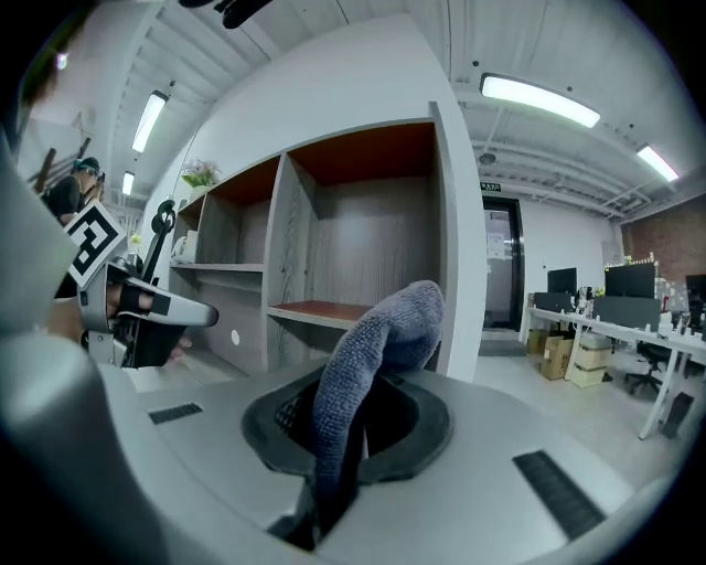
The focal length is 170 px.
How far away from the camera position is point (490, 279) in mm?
2312

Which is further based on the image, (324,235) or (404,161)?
(324,235)

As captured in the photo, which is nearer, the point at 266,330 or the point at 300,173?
the point at 266,330

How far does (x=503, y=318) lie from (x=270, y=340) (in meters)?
3.276

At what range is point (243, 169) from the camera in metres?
0.282

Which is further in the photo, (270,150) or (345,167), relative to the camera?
(270,150)

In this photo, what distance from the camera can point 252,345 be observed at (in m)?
0.427

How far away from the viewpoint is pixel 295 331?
29.8 centimetres

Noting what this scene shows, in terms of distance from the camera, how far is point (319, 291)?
0.358m

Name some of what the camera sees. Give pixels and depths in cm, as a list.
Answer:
- cloth (375, 354): 7.3 cm

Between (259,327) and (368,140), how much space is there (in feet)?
1.616

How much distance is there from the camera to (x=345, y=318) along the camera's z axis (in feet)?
0.677

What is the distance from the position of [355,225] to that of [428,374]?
1.000ft

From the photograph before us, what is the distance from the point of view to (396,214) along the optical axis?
1.003 ft

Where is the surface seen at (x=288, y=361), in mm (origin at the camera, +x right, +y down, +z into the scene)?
(-123, 155, 279)

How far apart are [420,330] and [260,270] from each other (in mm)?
248

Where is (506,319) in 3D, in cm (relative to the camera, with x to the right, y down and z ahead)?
(251.0, 68.2, 214.4)

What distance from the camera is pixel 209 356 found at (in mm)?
481
